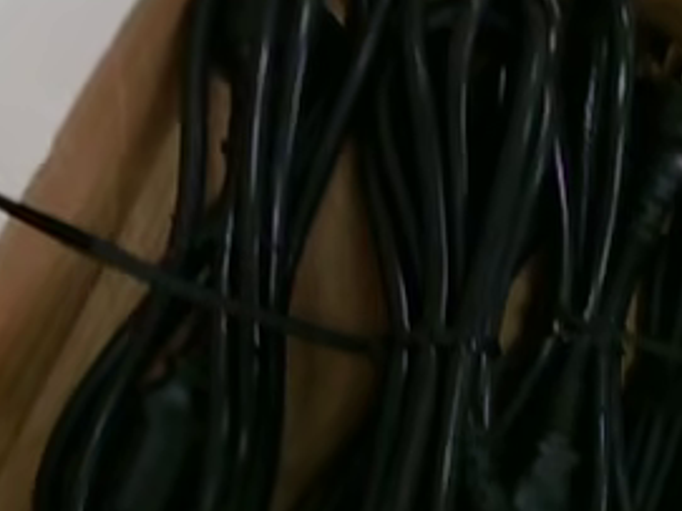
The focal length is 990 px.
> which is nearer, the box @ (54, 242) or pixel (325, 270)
The box @ (54, 242).
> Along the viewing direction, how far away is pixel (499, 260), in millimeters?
Estimated at 220 mm.
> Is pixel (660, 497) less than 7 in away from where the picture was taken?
no
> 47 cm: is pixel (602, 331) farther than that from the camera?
no
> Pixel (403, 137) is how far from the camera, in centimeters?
Approximately 23.9 cm.
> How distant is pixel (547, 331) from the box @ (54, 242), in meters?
roughly 0.123 m
